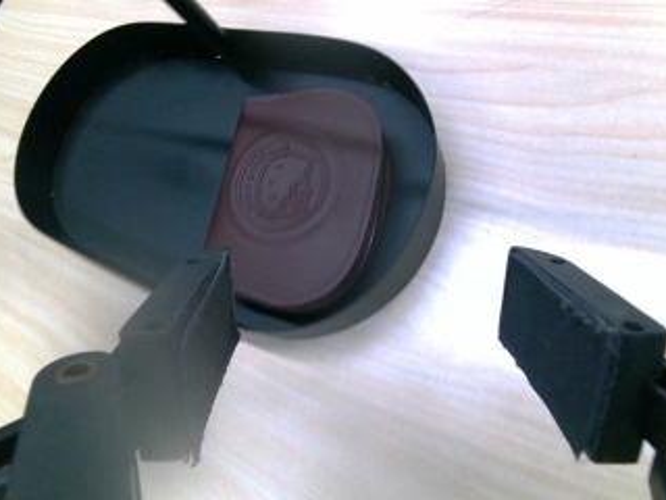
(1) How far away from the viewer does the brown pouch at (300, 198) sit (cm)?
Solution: That's 21 centimeters.
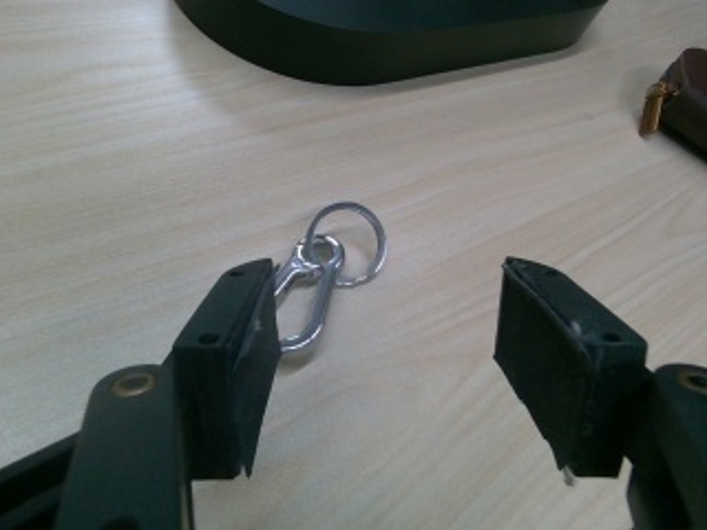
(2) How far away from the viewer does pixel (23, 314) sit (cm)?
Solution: That's 14 centimeters.
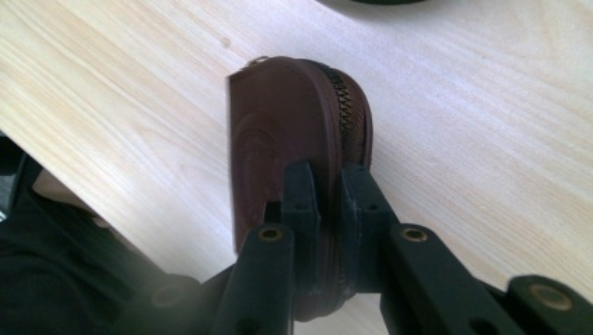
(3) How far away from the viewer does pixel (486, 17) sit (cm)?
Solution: That's 15 centimeters.
